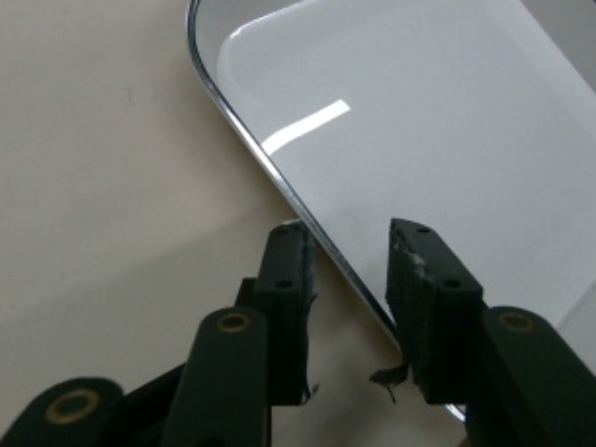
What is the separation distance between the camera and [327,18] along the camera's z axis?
5.93 inches

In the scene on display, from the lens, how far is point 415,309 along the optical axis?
0.077 meters

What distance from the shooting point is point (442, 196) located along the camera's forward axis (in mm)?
141

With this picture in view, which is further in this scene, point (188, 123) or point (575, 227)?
point (575, 227)

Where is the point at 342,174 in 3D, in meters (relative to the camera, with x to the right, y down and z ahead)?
(0.014, -0.015, 0.133)

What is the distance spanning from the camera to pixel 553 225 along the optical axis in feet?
0.494

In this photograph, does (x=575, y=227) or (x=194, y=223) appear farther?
(x=575, y=227)

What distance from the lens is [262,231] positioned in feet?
0.399

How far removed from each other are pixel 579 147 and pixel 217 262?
15.1 centimetres

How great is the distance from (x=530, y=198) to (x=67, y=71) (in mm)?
156

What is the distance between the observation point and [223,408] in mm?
49

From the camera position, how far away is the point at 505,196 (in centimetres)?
14.9

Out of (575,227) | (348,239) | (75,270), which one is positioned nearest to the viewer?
(75,270)

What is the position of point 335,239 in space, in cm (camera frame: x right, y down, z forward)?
(1.1, 0.5, 12.6)

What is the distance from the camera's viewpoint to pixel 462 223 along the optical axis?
0.140 metres

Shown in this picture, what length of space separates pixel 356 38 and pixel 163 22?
6.6cm

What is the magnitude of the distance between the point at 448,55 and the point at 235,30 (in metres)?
0.082

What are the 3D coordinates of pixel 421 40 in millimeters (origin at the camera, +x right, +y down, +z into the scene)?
(47, -70, 160)

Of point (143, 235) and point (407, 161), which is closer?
point (143, 235)

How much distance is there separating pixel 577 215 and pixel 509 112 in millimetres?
47

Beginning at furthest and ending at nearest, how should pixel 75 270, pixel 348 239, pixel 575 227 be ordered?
pixel 575 227, pixel 348 239, pixel 75 270

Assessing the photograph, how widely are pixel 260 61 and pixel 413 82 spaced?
0.056 metres

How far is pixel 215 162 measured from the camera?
12.4 cm
